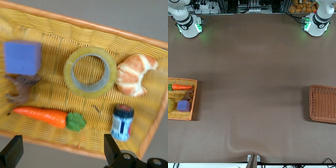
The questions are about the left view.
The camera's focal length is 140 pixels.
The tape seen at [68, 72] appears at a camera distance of 28.7 cm.
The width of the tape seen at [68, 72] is 11.0 cm.
